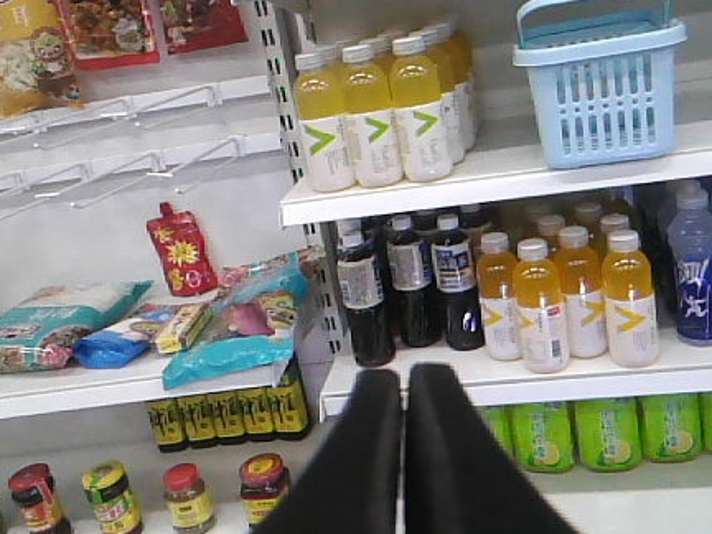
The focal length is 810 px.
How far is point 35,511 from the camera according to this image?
1392 mm

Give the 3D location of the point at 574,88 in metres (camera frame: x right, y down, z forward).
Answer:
(0.256, -0.210, 0.933)

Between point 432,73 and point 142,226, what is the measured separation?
72.3 centimetres

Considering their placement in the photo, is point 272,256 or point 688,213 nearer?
point 688,213

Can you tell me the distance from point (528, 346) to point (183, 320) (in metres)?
0.56

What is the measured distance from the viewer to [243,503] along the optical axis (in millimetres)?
1337

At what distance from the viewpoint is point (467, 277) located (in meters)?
1.19

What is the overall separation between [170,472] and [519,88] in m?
0.84

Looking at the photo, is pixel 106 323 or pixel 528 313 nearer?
pixel 528 313

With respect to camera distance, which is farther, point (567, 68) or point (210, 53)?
point (210, 53)

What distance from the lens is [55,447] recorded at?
172.5 cm

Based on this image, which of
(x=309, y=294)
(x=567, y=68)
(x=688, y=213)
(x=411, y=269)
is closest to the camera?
(x=567, y=68)

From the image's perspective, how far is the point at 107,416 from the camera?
1.68 meters

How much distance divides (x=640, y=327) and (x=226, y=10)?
790mm

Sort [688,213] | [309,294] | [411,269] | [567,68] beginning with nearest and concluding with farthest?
[567,68], [688,213], [411,269], [309,294]

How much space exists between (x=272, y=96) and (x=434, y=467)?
1.33 metres

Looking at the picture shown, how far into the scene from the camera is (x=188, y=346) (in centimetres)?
127.4

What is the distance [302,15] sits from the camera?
1297 millimetres

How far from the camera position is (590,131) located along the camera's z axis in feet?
3.13

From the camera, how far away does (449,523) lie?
0.08 meters

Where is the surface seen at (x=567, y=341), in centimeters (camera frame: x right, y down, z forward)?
(29.3, 10.4, 112.0)

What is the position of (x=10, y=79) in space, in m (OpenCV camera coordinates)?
(-0.575, -0.314, 1.388)

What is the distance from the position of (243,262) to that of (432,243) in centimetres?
45.9
